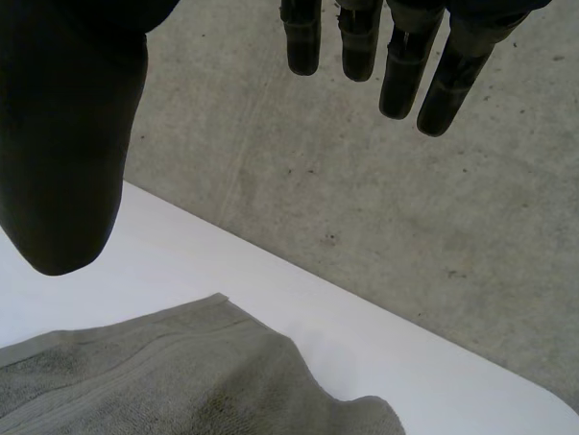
measured depth of the point at (213, 207): 72.7cm.
camera depth of the point at (255, 115): 66.5cm.
distance from camera to the point at (548, 50): 51.5cm.
the point at (506, 360) observed depth: 60.9cm.
the point at (464, 288) depth estimate: 61.0cm.
